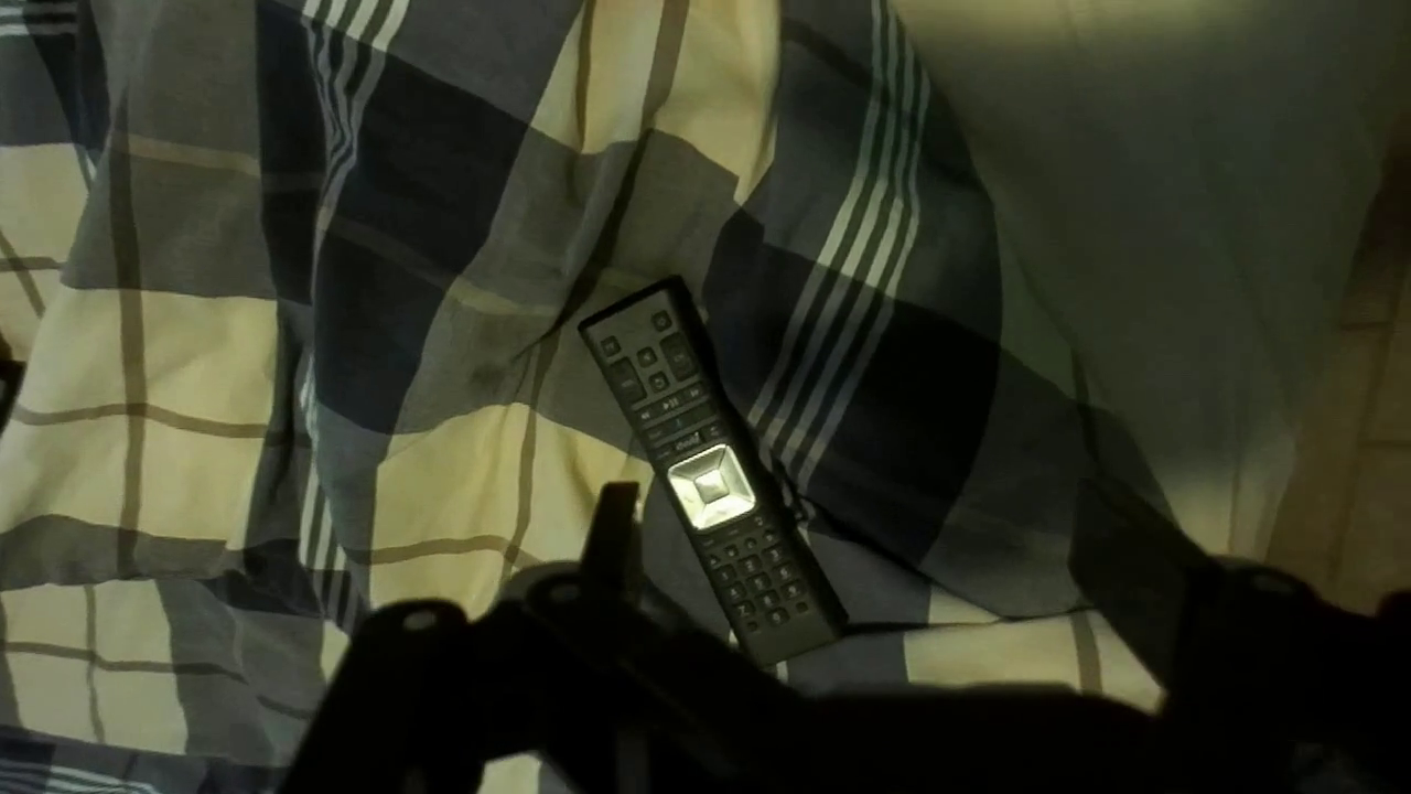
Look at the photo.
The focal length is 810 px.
Lengthwise, the black remote at column 644, row 334 comes in at around 184mm.
Measured across, the black remote at column 644, row 334 comes to 44mm.
